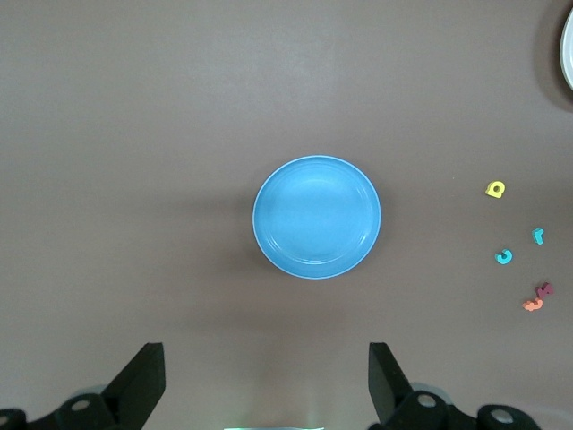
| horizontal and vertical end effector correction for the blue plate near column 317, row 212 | 2 inches to the right, 1 inch up. |
